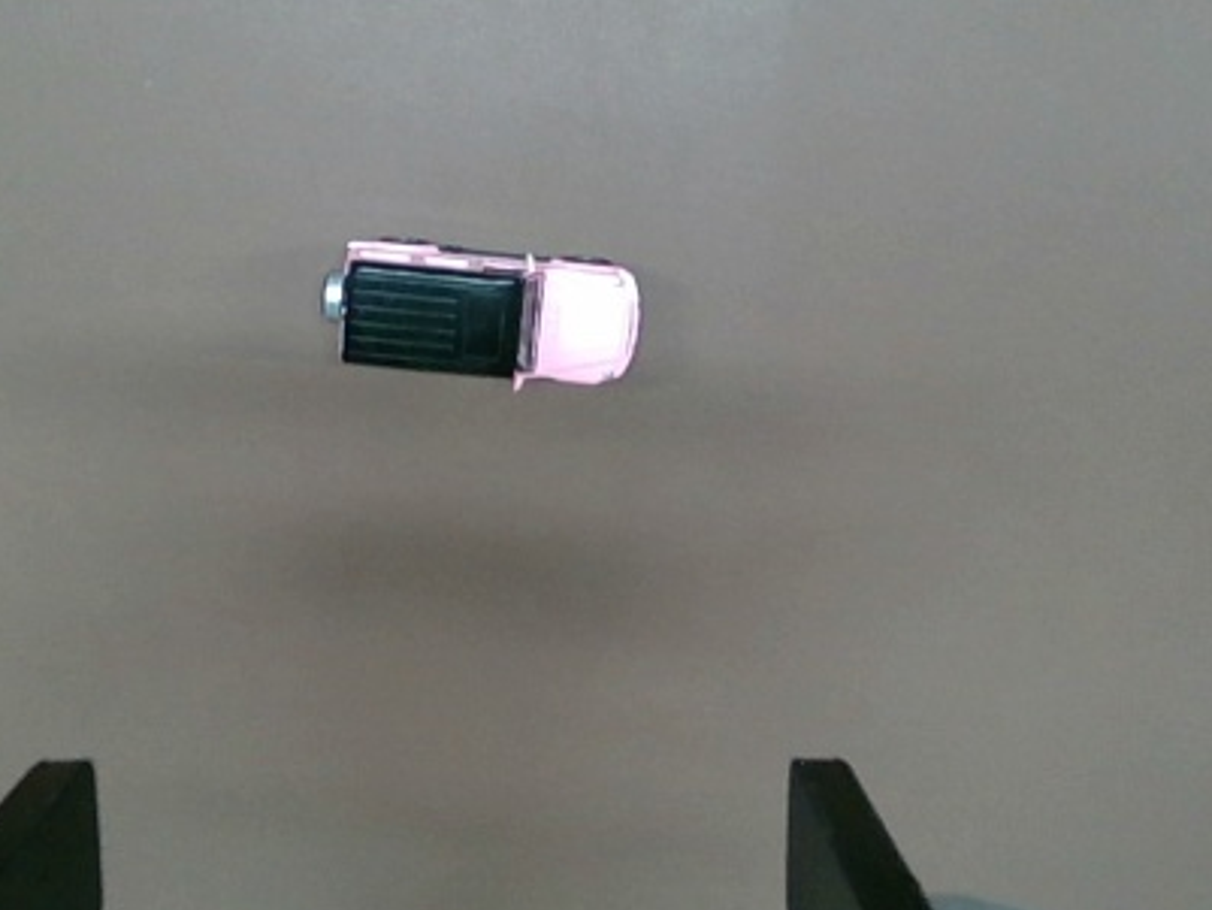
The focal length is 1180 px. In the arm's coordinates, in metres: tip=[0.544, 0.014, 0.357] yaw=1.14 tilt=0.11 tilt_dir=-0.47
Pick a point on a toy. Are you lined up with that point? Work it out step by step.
Toy: pixel (479, 312)
Spot straight below the gripper: (498, 337)
Gap right in the picture ≈ -0.008 m
Gap up in the picture ≈ 0.011 m
Picture right, in the arm's axes = (cos(yaw), sin(yaw)) = (cos(1.14), sin(1.14)) = (0.418, 0.909)
Picture up, in the arm's axes = (-sin(yaw), cos(yaw)) = (-0.909, 0.418)
Move = gap right · picture right + gap up · picture up = -0.008 · (0.418, 0.909) + 0.011 · (-0.909, 0.418) = (-0.013, -0.003) m
Target = tip + move = (0.544, 0.014) + (-0.013, -0.003) = (0.531, 0.011) m
Distance to move = √((-0.013)² + (-0.003)²) = 0.013 m
Lined up (within 0.02 m)? 0.013 < 0.02, so yes
